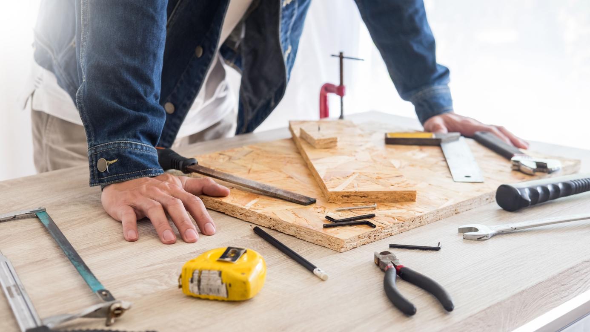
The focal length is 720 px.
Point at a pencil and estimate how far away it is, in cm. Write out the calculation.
Pixel: (291, 253)
Opposite edges: (253, 228), (327, 278)
Apparent span = sqrt((327 - 253)**2 + (278 - 228)**2) = 89 px
Real span ~ 9.1 cm
Depth = focal length * real span / apparent span = 720 * 9.1 / 89 = 73.6 cm
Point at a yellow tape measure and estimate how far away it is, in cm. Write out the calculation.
Pixel: (224, 275)
Opposite edges: (178, 279), (265, 270)
Apparent span = sqrt((265 - 178)**2 + (279 - 270)**2) = 87 px
Real span ~ 8.0 cm
Depth = focal length * real span / apparent span = 720 * 8.0 / 87 = 66.2 cm
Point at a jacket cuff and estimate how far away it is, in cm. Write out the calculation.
Pixel: (121, 162)
Opposite edges: (88, 165), (157, 159)
Apparent span = sqrt((157 - 88)**2 + (165 - 159)**2) = 69 px
Real span ~ 8.1 cm
Depth = focal length * real span / apparent span = 720 * 8.1 / 69 = 84.5 cm
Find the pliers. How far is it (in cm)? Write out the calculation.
Pixel: (410, 277)
Opposite edges: (374, 262), (452, 310)
Apparent span = sqrt((452 - 374)**2 + (310 - 262)**2) = 92 px
Real span ~ 8.5 cm
Depth = focal length * real span / apparent span = 720 * 8.5 / 92 = 66.5 cm
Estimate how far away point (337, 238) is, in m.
0.748
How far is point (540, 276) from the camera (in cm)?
69.5
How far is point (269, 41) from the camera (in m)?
1.230
